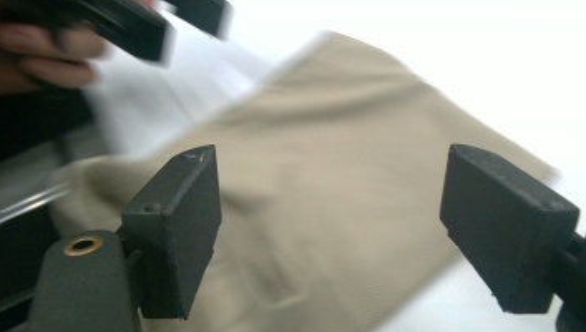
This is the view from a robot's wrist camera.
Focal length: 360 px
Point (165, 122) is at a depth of 11 inches.
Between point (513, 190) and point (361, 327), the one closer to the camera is point (513, 190).
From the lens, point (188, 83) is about 13 inches away.
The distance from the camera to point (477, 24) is 14 inches.
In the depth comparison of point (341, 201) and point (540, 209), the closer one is point (540, 209).
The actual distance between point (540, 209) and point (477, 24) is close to 14 inches.
